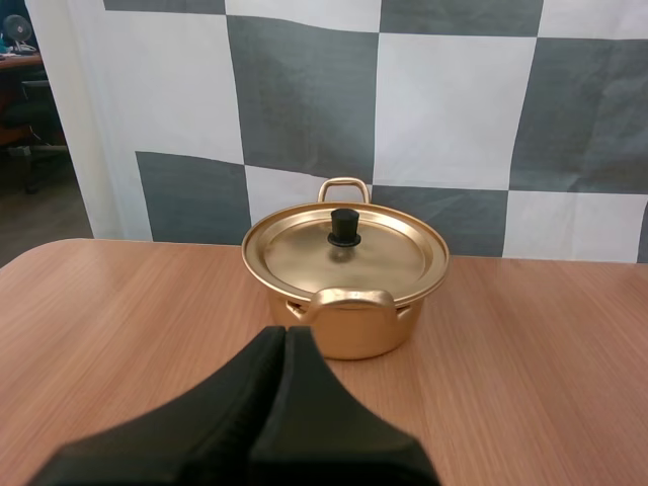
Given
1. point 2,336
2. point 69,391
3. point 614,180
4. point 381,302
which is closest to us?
point 381,302

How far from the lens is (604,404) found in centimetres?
27.9

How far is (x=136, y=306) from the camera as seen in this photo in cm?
36.8

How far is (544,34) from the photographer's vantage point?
15.42 inches

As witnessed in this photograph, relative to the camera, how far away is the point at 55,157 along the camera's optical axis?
2693 millimetres

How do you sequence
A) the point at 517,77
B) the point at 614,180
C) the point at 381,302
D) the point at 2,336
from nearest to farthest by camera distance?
the point at 381,302
the point at 2,336
the point at 517,77
the point at 614,180

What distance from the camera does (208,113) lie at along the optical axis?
0.457 meters

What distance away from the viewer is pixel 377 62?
413 millimetres

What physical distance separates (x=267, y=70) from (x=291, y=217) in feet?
0.546

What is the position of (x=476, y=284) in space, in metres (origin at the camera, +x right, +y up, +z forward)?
(0.152, -0.044, 0.411)

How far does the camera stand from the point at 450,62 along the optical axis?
1.338 ft

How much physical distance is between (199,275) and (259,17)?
272 millimetres

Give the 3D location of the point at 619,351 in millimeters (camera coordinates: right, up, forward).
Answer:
(241, -92, 326)

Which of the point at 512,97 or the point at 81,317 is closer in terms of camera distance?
the point at 81,317

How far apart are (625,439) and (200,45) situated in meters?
0.502

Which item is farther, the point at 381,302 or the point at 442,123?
the point at 442,123

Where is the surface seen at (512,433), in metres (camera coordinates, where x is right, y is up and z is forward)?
(0.120, -0.127, 0.258)

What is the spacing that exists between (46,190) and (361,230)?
8.214 feet

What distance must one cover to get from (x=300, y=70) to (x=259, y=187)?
0.145 meters

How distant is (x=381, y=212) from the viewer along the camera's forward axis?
396 mm

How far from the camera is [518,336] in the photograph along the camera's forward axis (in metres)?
0.341

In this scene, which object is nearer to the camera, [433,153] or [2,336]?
[2,336]

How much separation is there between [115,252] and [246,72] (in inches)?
9.97
